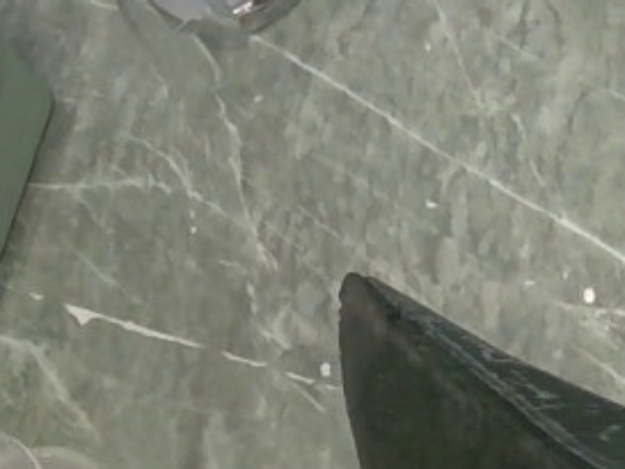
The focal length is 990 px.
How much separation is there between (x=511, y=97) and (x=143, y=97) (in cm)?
23.4

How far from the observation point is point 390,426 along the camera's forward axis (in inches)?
5.08

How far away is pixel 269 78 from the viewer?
0.64 m

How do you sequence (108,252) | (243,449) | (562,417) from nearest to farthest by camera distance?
(562,417) → (243,449) → (108,252)

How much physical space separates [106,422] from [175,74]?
0.23 metres

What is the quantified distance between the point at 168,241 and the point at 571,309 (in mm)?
235

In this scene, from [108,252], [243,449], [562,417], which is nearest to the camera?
[562,417]

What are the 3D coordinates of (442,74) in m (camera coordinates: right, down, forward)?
(0.073, -0.095, 0.611)

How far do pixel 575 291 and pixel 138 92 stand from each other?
0.30 meters

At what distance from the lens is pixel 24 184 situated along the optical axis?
656mm

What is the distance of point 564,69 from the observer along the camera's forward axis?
0.59 m

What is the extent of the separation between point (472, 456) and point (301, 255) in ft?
1.63

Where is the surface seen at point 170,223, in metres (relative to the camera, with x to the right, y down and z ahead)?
(-0.092, -0.007, 0.630)

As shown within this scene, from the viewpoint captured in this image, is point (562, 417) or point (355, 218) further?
point (355, 218)

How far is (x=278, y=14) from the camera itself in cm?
65.1

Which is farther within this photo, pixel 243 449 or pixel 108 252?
pixel 108 252

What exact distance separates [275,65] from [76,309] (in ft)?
0.67

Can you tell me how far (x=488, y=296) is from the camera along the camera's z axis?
1.861 ft

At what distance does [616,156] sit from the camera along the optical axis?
0.57 metres

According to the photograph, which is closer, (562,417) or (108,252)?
(562,417)

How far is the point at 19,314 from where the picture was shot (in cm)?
64.0

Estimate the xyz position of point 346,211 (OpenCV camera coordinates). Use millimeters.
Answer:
(17, -14, 601)

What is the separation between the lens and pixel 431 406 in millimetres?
115
